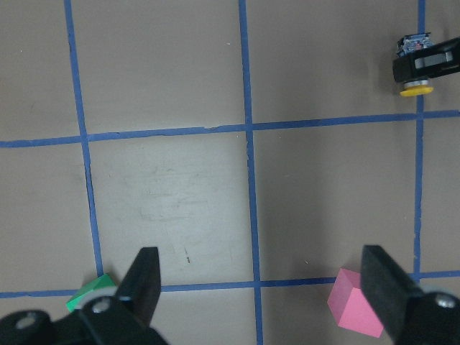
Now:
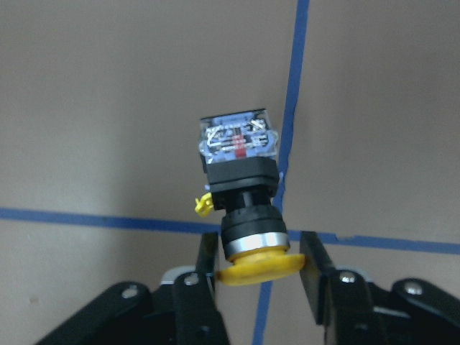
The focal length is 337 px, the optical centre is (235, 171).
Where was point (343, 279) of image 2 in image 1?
on the gripper
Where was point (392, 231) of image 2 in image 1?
out of view
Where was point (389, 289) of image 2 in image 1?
out of view
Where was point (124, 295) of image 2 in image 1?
on the gripper
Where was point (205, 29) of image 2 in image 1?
out of view
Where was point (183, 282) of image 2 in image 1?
on the gripper
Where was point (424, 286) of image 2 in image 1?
on the gripper
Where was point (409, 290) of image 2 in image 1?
on the gripper
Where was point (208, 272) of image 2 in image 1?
on the gripper
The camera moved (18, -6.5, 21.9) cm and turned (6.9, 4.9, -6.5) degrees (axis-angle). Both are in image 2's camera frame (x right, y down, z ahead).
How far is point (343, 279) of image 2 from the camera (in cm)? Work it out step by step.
Same point in image 1: it moves with the camera, so can't triangulate
Estimated depth ≈ 11.1 cm
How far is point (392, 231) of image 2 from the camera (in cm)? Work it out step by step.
Same point in image 1: out of view, so can't triangulate
Estimated depth ≈ 27.9 cm
